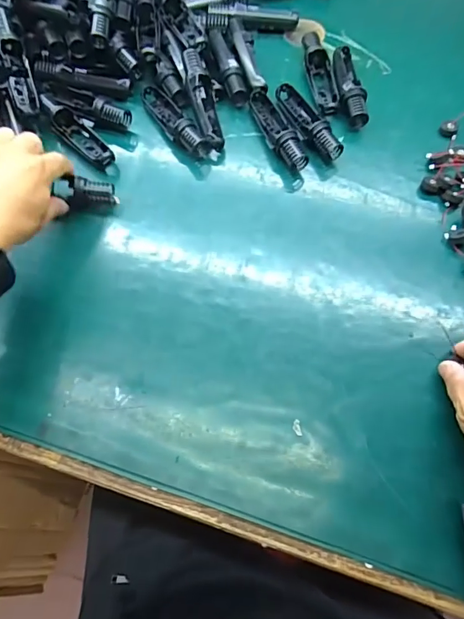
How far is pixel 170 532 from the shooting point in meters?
0.539

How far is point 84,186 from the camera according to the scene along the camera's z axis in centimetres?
46.4

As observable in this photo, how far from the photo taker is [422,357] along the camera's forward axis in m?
0.414

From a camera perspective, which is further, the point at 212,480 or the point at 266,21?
the point at 266,21

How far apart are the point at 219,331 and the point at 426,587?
275 millimetres

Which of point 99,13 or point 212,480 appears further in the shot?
point 99,13

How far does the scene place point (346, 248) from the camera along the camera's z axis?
1.511ft

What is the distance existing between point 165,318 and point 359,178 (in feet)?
0.925

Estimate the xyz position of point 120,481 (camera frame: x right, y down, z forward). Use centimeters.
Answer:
(-9.8, 15.2, 37.7)

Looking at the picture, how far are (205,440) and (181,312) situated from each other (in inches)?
5.06

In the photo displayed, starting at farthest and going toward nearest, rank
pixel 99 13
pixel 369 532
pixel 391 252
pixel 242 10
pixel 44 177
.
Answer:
1. pixel 242 10
2. pixel 99 13
3. pixel 391 252
4. pixel 44 177
5. pixel 369 532

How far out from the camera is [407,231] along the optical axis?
46.9cm

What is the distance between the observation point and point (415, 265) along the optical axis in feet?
1.497

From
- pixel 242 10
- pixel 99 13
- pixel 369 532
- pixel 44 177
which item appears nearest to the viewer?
pixel 369 532

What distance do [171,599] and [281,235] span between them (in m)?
0.412

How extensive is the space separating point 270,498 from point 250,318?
16.6 centimetres

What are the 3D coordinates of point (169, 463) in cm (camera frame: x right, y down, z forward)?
(-5.5, 13.6, 38.1)

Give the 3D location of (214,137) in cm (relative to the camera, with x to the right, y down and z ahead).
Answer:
(-2.1, -20.0, 49.9)

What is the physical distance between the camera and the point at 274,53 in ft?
1.915

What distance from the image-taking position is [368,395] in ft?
1.316

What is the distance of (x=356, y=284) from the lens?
44.7cm

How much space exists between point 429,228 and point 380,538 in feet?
1.040

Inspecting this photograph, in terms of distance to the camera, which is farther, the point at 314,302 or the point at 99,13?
the point at 99,13
